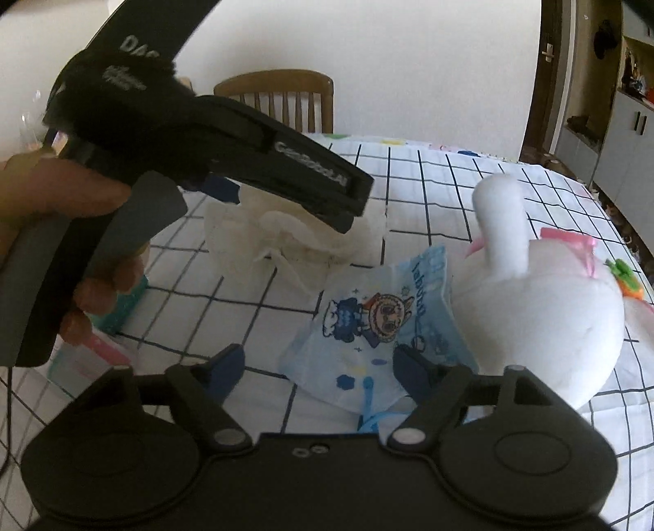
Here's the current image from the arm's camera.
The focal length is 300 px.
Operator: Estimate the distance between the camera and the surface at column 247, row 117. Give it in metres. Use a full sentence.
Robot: The depth of the surface at column 247, row 117 is 0.094 m.
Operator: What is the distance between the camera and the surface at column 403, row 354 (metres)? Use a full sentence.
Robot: The surface at column 403, row 354 appears at a camera distance of 0.111 m.
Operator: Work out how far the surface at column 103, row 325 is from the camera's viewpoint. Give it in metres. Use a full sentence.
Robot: From the lens, the surface at column 103, row 325 is about 0.173 m away.
